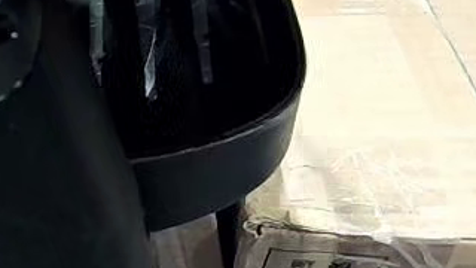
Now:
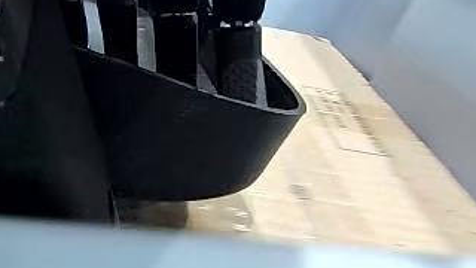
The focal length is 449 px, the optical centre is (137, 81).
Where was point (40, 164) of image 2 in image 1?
on the gripper
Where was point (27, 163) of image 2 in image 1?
on the gripper
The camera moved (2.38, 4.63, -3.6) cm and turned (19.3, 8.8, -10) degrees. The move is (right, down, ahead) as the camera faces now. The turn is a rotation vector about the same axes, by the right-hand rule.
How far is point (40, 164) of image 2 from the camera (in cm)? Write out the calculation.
Match in image 1: it moves with the camera, so can't triangulate
Depth: about 6.3 cm
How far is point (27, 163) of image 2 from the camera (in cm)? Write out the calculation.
Match in image 1: it moves with the camera, so can't triangulate
Depth: about 6.3 cm
